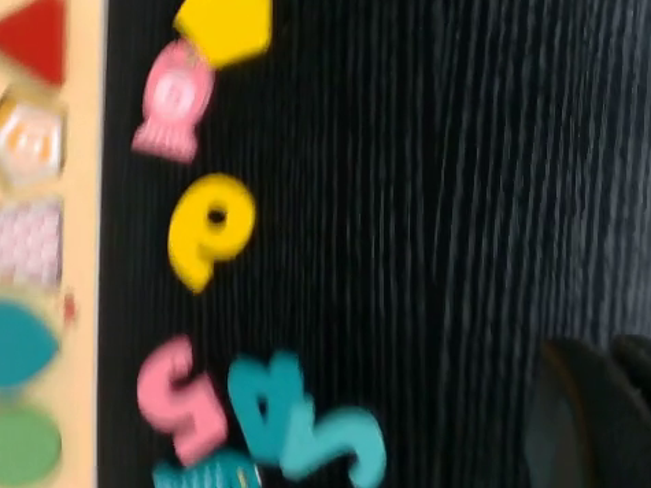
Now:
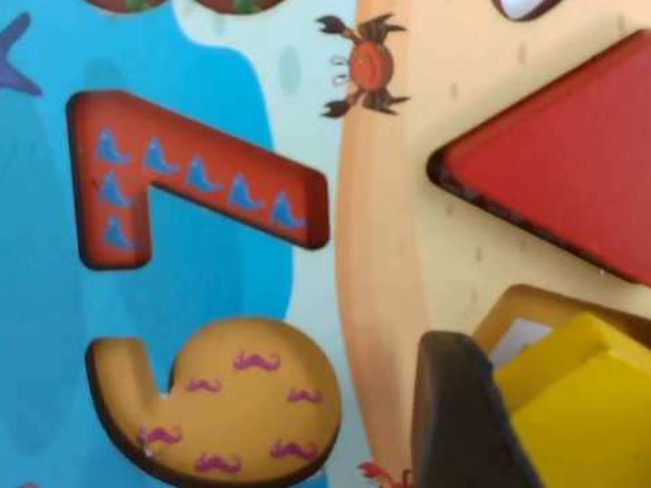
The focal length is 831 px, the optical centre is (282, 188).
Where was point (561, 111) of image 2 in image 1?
[18, 18]
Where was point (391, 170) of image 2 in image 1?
out of view
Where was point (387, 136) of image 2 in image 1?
out of view
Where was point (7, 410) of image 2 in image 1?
out of view
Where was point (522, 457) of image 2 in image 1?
on the gripper
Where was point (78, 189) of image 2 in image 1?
out of view
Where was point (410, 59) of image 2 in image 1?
out of view
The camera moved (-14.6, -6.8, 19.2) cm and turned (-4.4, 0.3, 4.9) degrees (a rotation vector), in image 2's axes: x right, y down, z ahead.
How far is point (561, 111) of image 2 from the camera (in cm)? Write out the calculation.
In image 1: (18, 18)
Lens distortion: small
With the camera's turn undone = (18, 18) rotated by (4.4, -0.3, -4.9) degrees = (-8, -26)
Parallax in x = -8 − 561 = -569 px
Pixels from centre = -8 − 282 = -290 px
Depth = (focal length × move right − pixels from centre × move ahead) ÷ parallax = (831 × (-14.6) − (-290) × 19.2) ÷ (-569) = (-12132.6 − (-5568)) ÷ (-569) = -6564.6 ÷ (-569) = 11.5 cm
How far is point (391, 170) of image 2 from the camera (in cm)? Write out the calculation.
In image 1: out of view, so can't triangulate
Depth by eye ≈ 12.5 cm
